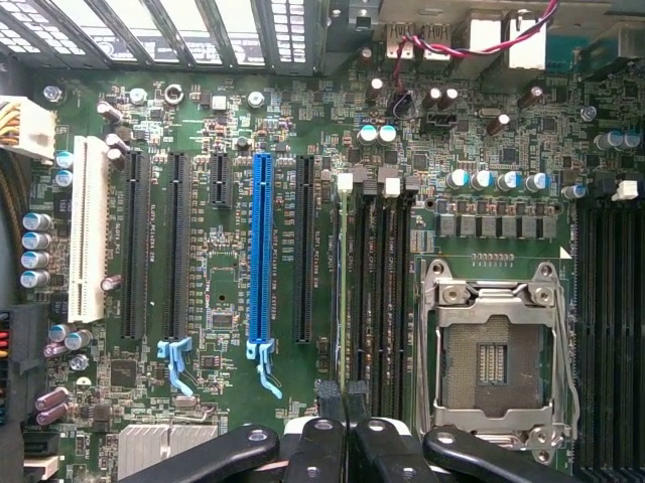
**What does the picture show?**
A black robotic gripper is positioned over a green computer motherboard.

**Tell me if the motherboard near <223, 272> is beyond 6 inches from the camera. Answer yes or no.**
yes

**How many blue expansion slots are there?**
There is one blue expansion slot.

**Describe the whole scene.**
A green circuit board covered in slots, capacitors and connectors fills the view, with a metal-framed socket at the right. A black gripper reaches in from the bottom, with its jaws near a thin upright board among the memory slots. Part of a metal case with vents is visible along the top left.

